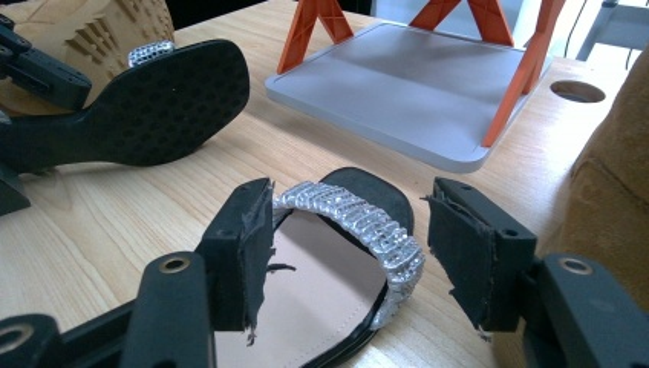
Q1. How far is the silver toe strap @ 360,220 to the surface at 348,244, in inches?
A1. around 1.4 in

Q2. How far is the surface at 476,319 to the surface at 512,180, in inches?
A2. around 8.1 in

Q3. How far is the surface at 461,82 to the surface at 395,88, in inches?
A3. around 2.9 in

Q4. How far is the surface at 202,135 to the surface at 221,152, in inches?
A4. around 0.9 in

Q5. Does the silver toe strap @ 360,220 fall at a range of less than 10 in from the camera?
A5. yes

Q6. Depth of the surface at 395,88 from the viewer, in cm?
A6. around 35.2 cm

